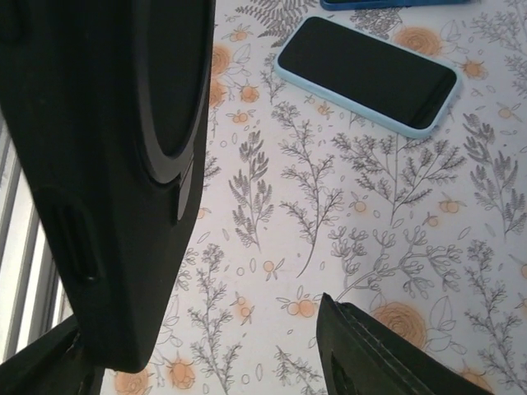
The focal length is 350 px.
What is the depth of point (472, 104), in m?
0.302
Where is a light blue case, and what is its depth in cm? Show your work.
Pixel: (367, 72)
Opposite edges: (286, 41), (447, 110)
Size in pixels = √((447 - 286)² + (110 - 41)²) = 175 px
Physical size ≈ 15.3 cm
Distance from the camera = focal length × physical size / size in pixels = 350 × 15.3 / 175 = 30.6 cm
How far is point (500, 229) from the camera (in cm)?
26.7
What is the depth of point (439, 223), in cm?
27.5
